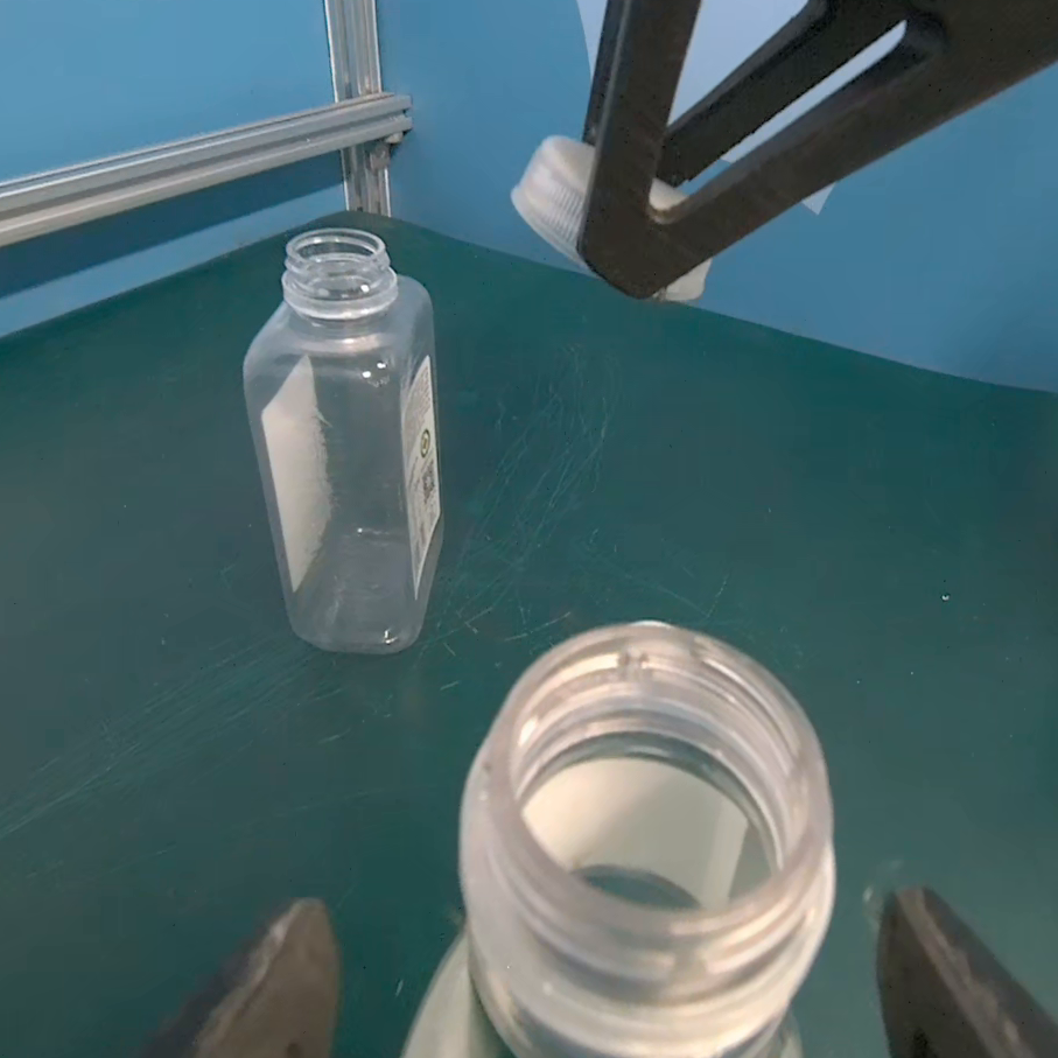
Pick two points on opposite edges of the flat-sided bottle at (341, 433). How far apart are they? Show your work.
Real size ≈ 16.2 cm
Edges: (333, 228), (350, 652)
Apparent size = √((350 − 333)² + (652 − 228)²) = 424 px
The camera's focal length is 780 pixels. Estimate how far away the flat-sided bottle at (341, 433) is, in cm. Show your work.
Distance from the camera = focal length × real size ÷ apparent size = 780 × 16.2 ÷ 424 = 29.8 cm
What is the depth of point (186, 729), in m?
0.302
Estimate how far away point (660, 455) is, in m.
0.473
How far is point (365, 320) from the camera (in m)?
0.276
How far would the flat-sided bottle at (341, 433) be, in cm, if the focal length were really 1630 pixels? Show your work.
Distance from the camera = focal length × real size ÷ apparent size = 1630 × 16.2 ÷ 424 = 62.3 cm
